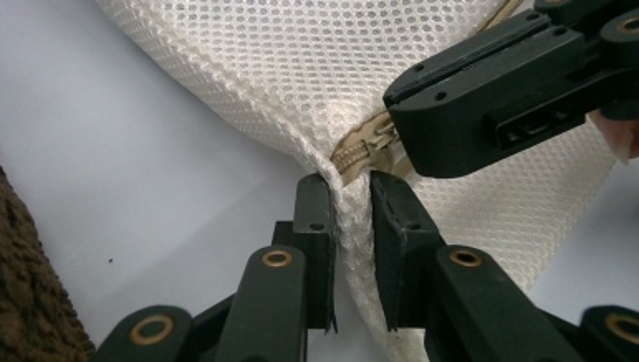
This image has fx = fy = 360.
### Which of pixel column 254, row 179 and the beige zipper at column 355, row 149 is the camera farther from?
Pixel column 254, row 179

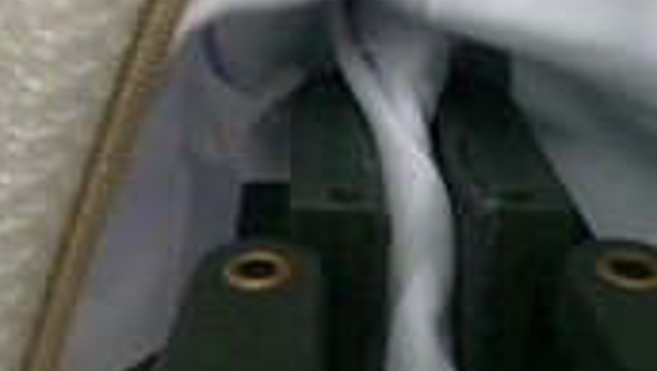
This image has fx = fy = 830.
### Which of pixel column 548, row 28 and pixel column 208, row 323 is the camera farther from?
Pixel column 548, row 28

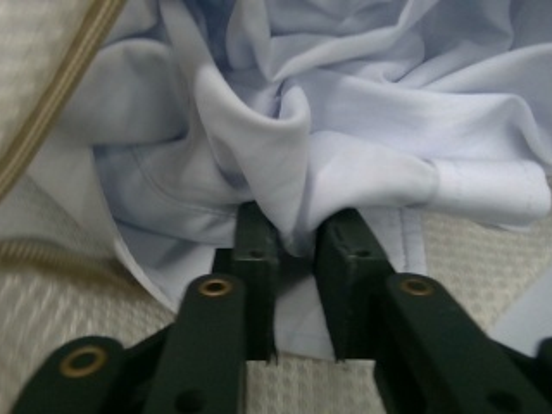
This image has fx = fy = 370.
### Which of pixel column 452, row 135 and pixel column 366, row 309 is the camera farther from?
Pixel column 452, row 135

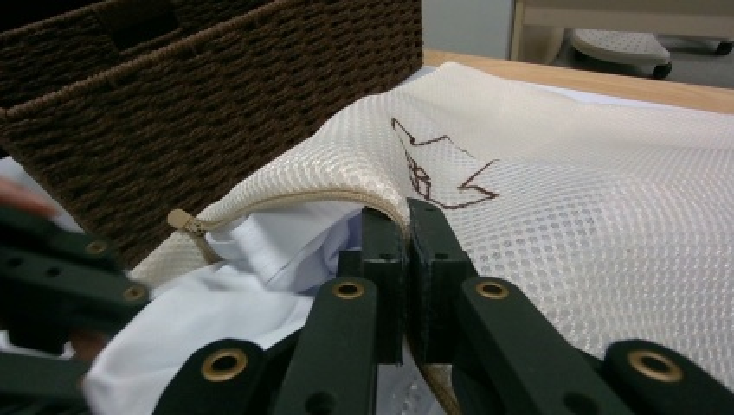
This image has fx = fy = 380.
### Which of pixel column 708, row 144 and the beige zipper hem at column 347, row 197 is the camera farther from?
Pixel column 708, row 144

